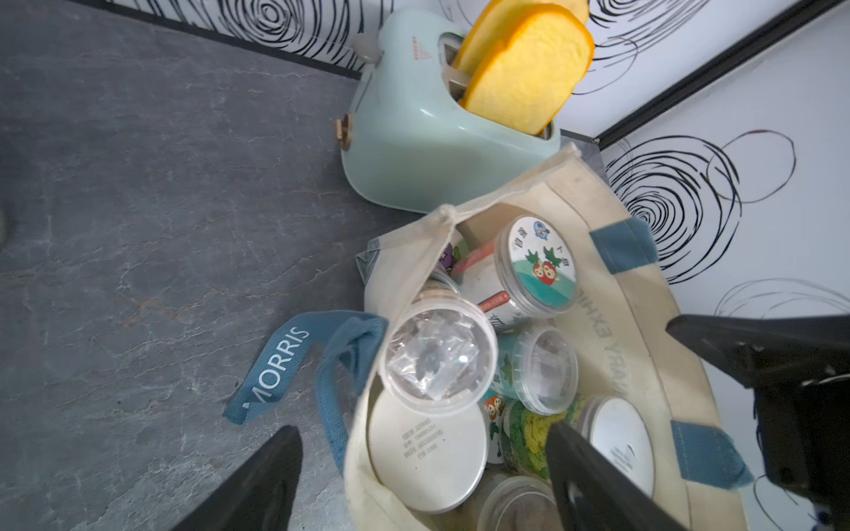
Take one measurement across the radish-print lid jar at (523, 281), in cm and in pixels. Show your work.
Physical span: about 7.3 cm
Endpoints: (491, 240), (550, 316)
Apparent span = sqrt((550 - 491)^2 + (316 - 240)^2) = 96 px
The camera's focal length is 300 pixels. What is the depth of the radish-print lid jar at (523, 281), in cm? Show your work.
Distance from the camera = focal length * physical span / apparent span = 300 * 7.3 / 96 = 22.8 cm
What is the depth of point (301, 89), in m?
0.384
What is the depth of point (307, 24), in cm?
39.4
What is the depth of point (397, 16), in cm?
26.7
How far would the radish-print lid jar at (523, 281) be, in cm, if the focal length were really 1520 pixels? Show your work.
Distance from the camera = focal length * physical span / apparent span = 1520 * 7.3 / 96 = 115.6 cm
